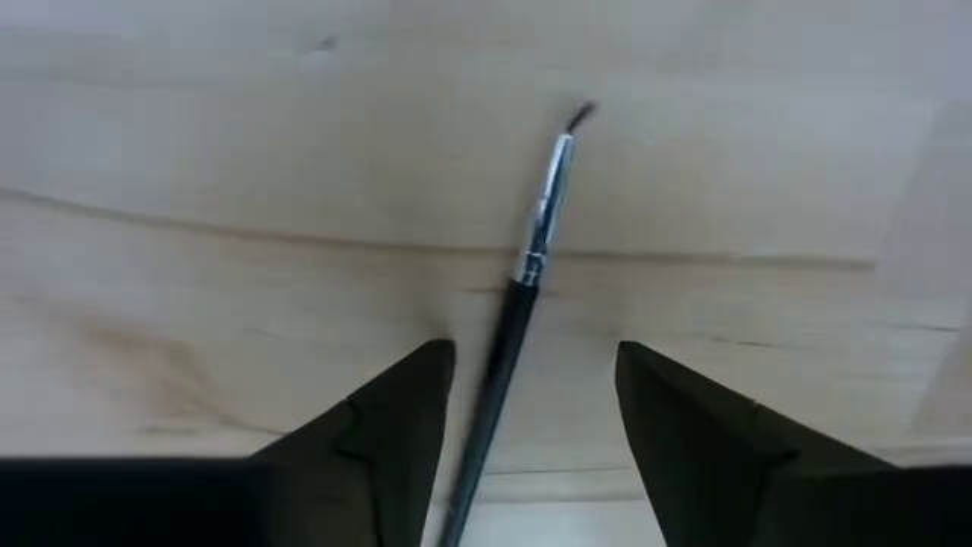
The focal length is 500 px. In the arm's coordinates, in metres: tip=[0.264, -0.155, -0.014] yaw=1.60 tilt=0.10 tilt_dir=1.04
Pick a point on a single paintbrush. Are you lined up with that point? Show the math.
Single paintbrush: at (523, 289)
Spot straight below the gripper: (533, 359)
Error right in the picture ≈ -0.003 m
Error up in the picture ≈ 0.018 m
Picture right, in the arm's axes = (cos(yaw), sin(yaw)) = (cos(1.60), sin(1.60)) = (-0.029, 1.000)
Picture up, in the arm's axes = (-sin(yaw), cos(yaw)) = (-1.000, -0.029)
Move = error right * picture right + error up * picture up = -0.003 * (-0.029, 1.000) + 0.018 * (-1.000, -0.029) = (-0.018, -0.004) m
New position = tip + move = (0.264, -0.155) + (-0.018, -0.004) = (0.246, -0.159) m
Distance to move = sqrt((-0.018)^2 + (-0.004)^2) = 0.018 m
Lined up (within 0.02 m)? 0.018 < 0.02, so yes
